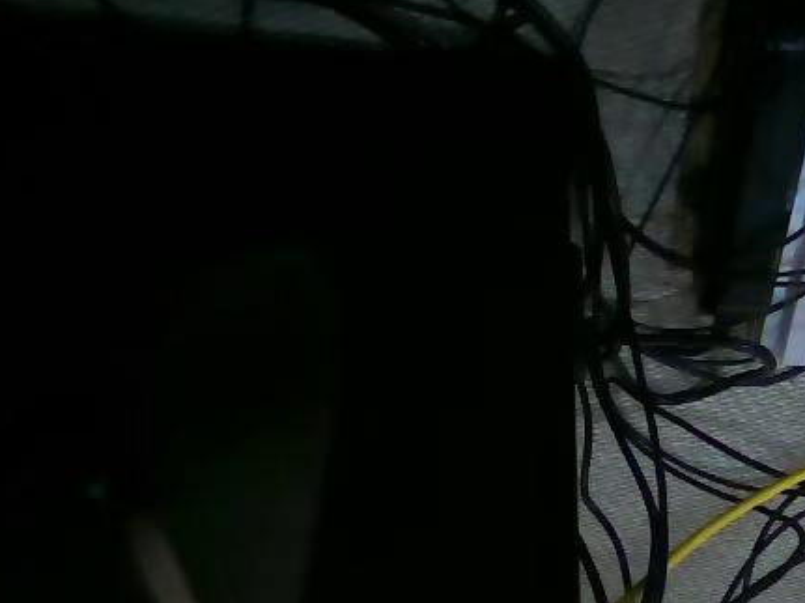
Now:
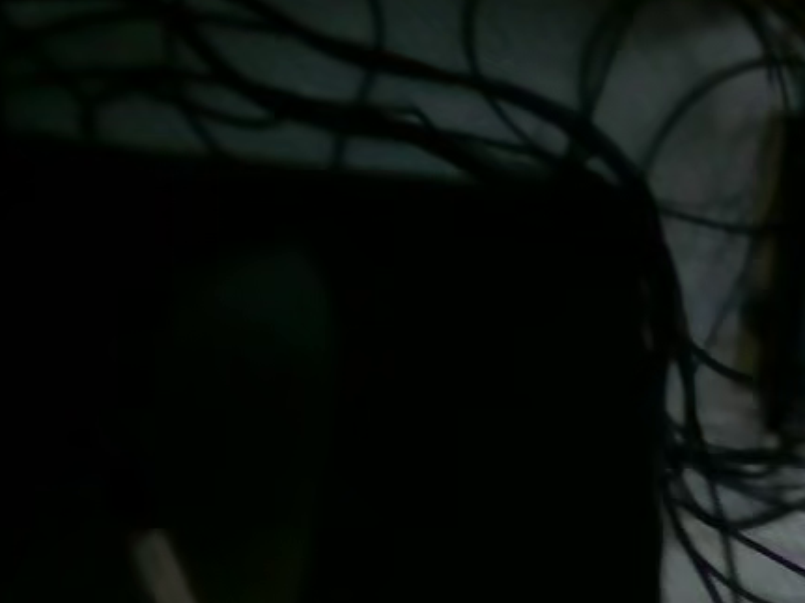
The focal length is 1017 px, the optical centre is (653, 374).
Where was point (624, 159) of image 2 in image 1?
[557, 27]
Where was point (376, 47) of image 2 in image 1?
out of view
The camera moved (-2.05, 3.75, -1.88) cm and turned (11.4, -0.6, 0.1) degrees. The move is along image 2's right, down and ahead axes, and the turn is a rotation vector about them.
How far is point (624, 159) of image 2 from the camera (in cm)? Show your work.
Match in image 1: (557, 27)
Lens distortion: small
Without the rotation = (557, 27) rotated by (-11.4, 0.6, -0.1) degrees = (571, 242)
Parallax in y = 242 - 159 = 83 px
Pixels from centre = 242 - 374 = -132 px
Depth = (focal length * move down - pixels from centre * move ahead) / parallax = (1017 * 3.75 - (-132) * (-1.88)) / 83 = (3813.75 - 248.16) / 83 = 3565.59 / 83 = 43.0 cm
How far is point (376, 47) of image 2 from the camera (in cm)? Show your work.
Match in image 1: out of view, so can't triangulate
Estimated depth: about 41.4 cm
